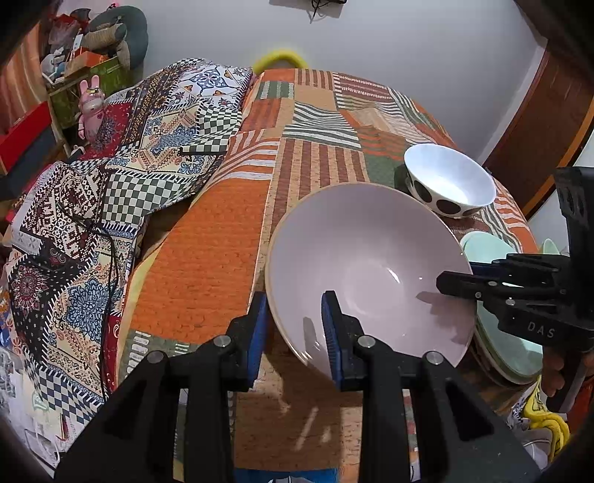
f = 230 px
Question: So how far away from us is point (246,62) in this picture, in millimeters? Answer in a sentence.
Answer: Measured from the camera, point (246,62) is 1062 mm away.

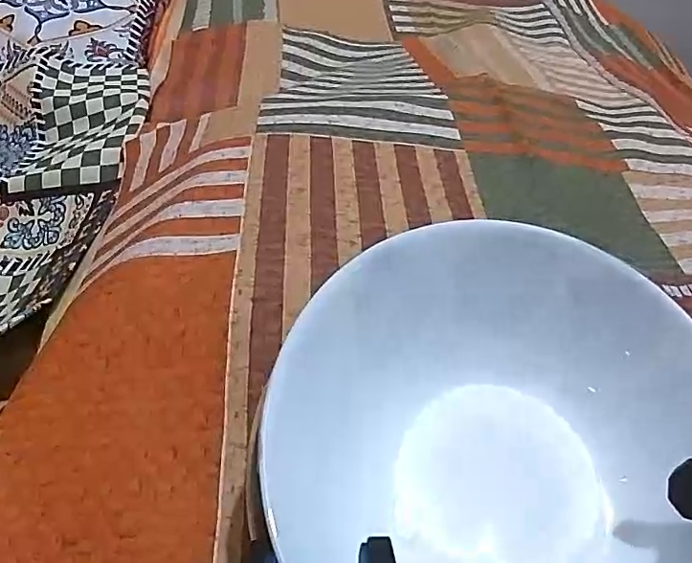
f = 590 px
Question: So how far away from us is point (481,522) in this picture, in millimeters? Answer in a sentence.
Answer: Measured from the camera, point (481,522) is 162 mm away.

